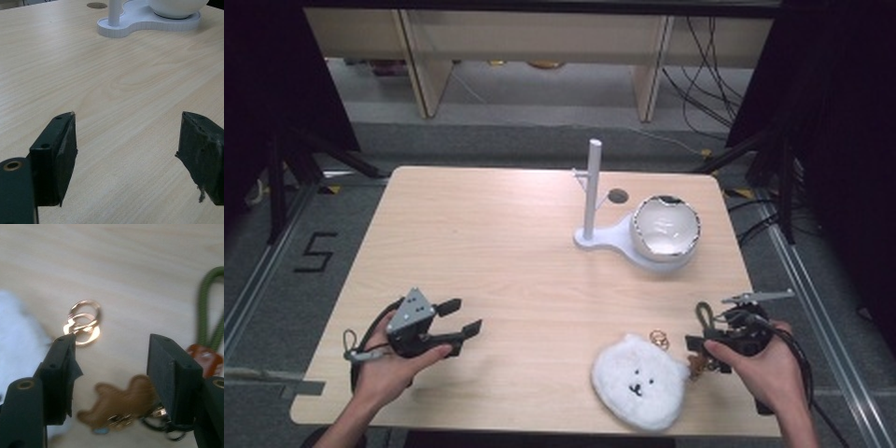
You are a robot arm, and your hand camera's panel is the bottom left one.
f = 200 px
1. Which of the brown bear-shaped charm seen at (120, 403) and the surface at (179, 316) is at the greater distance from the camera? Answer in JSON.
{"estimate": "surface at (179, 316)"}
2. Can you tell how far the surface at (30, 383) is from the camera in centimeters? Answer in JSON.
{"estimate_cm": 6.7}
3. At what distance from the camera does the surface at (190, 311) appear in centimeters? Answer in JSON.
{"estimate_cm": 16.8}
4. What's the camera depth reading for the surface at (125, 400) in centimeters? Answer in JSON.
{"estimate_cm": 14.6}
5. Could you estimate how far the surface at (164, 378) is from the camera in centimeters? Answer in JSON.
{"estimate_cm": 8.6}
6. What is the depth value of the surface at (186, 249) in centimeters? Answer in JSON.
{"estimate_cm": 18.5}
